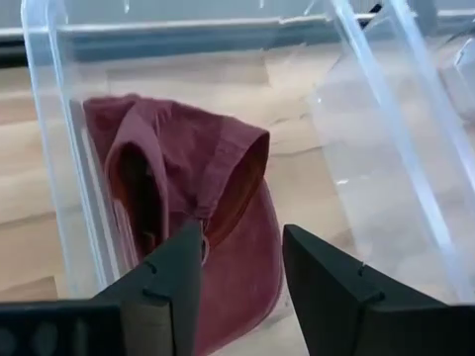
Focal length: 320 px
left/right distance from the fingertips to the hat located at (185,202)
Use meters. Left by 0.03 m.
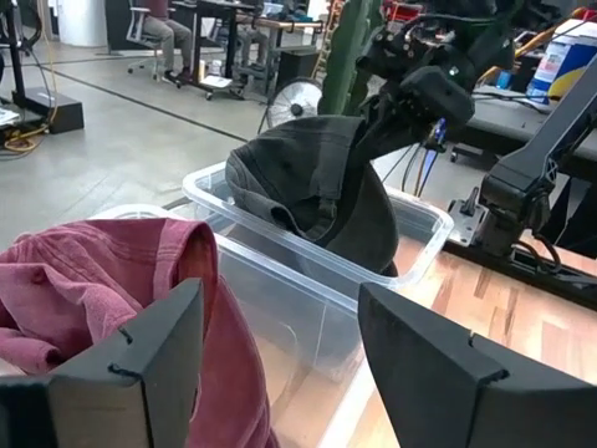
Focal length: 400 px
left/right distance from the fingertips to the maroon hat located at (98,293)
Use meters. Left by 0.09 m.
